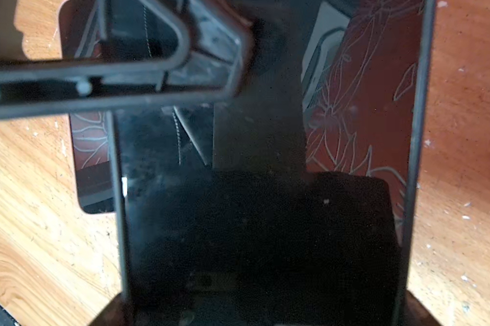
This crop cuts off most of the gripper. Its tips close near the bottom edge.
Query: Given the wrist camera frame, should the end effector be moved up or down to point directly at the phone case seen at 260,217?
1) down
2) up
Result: 2
